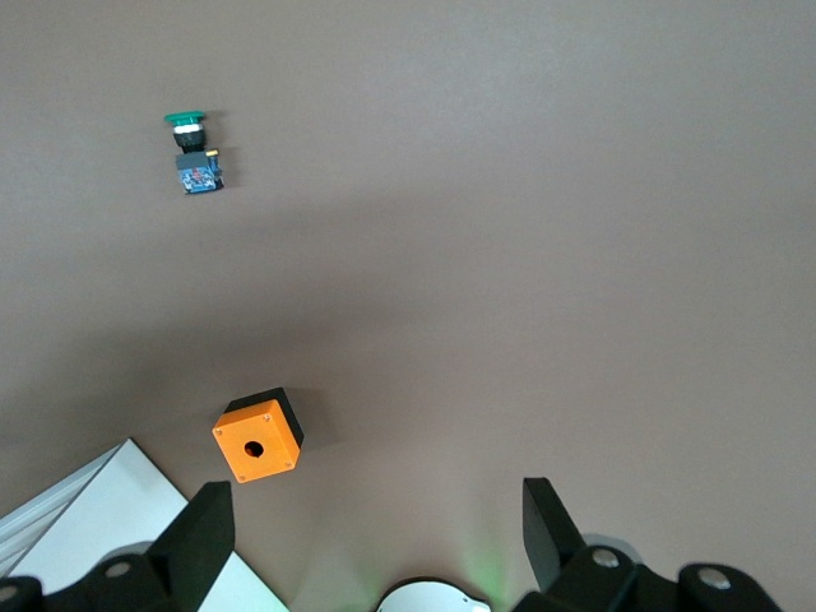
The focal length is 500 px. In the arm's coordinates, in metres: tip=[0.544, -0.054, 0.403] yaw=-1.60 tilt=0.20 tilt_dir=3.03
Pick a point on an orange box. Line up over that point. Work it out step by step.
Orange box: at (259, 434)
Going straight down, the gripper lands at: (402, 248)
Error right in the picture ≈ -0.165 m
Error up in the picture ≈ -0.199 m
Picture right, in the arm's axes = (cos(yaw), sin(yaw)) = (cos(-1.60), sin(-1.60)) = (-0.029, -1.000)
Picture up, in the arm's axes = (-sin(yaw), cos(yaw)) = (1.000, -0.029)
Move = error right × picture right + error up × picture up = -0.165 × (-0.029, -1.000) + (-0.199) × (1.000, -0.029) = (-0.194, 0.171) m
Target = tip + move = (0.544, -0.054) + (-0.194, 0.171) = (0.350, 0.117) m
Distance to move = √((-0.194)² + 0.171²) = 0.259 m
Lined up to begin with (within 0.02 m)? 0.259 ≥ 0.02, so no
